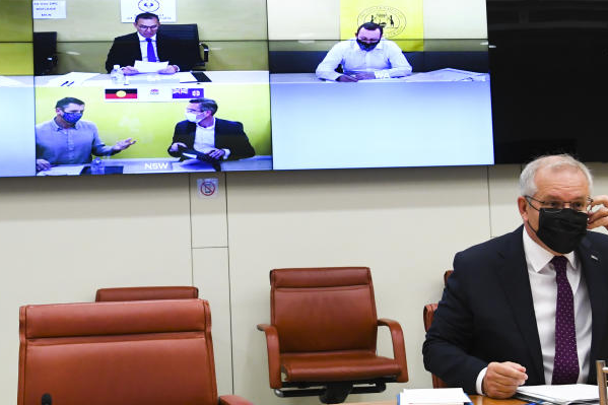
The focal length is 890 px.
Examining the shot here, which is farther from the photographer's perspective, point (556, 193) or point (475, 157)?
point (475, 157)

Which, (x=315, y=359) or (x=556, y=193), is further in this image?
(x=315, y=359)

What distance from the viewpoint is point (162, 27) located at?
5.17 meters

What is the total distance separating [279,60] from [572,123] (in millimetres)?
1874

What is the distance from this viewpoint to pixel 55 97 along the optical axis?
16.5 ft

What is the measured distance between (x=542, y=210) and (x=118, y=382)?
1.40m

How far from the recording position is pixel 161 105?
514cm

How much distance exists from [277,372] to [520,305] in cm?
213

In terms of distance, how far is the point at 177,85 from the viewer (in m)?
5.17

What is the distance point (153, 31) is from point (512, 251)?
9.77 ft

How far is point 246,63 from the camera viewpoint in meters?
5.26

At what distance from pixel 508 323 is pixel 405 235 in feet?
9.31

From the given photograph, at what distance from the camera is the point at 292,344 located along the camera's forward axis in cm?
514

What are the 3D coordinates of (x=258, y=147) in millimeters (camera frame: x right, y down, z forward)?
(-270, -324, 5254)

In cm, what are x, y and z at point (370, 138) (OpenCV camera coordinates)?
(40, -39, 539)

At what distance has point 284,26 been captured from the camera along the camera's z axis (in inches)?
209

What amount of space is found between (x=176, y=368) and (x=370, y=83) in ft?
9.85

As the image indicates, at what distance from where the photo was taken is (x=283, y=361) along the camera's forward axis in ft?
16.1

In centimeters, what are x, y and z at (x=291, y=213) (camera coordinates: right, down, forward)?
(-8, 7, 549)

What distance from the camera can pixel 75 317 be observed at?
2.75 m
